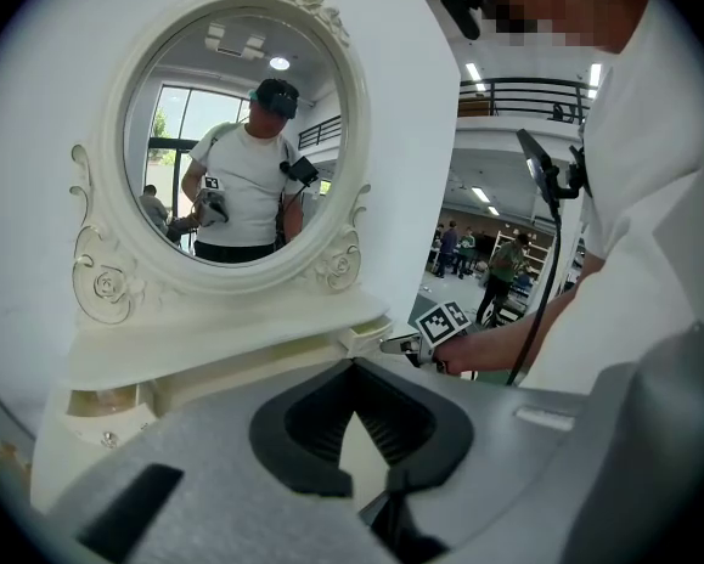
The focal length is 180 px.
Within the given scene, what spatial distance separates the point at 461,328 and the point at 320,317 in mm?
298

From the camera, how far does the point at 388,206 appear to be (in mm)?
570

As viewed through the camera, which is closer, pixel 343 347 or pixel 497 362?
pixel 497 362

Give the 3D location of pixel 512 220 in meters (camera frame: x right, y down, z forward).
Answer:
(4.675, -1.721, 4.209)

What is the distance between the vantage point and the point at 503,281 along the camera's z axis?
267.4 centimetres

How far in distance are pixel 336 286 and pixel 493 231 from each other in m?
5.897

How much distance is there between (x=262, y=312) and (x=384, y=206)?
1.554ft

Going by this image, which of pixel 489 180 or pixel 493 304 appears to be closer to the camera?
pixel 493 304

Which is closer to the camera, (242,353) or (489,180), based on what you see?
(242,353)

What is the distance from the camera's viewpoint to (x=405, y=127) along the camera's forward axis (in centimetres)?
47.9

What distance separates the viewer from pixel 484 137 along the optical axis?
186.8 centimetres

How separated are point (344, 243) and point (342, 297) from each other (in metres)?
0.158

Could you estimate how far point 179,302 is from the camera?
0.268 meters

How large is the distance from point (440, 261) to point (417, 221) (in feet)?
15.770

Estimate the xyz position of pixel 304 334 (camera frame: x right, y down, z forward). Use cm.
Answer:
(-9.8, 11.1, 36.7)

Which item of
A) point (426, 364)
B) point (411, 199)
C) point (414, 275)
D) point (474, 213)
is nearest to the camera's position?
point (426, 364)

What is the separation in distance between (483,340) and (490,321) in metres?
3.485

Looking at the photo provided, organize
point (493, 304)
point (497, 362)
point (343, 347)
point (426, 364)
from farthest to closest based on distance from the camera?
point (493, 304), point (343, 347), point (426, 364), point (497, 362)

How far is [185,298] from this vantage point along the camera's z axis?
0.274 metres

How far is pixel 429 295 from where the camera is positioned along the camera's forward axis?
12.408ft

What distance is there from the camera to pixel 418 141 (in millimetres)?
557

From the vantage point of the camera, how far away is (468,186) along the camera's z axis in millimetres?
4026

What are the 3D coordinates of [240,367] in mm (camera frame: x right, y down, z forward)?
(-235, 185, 334)
